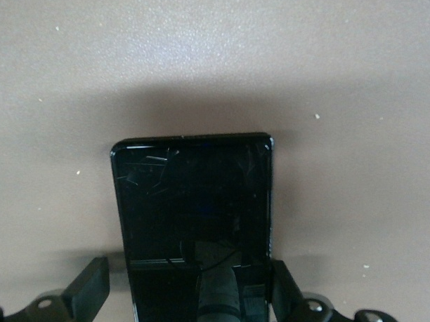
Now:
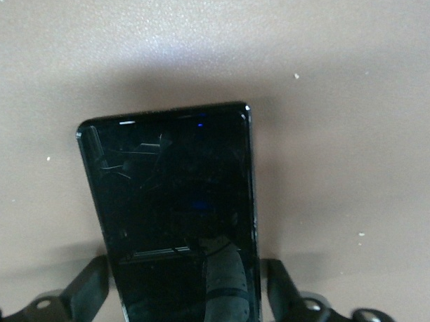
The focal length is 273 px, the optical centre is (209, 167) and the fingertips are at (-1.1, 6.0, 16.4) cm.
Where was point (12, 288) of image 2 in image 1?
[14, 289]
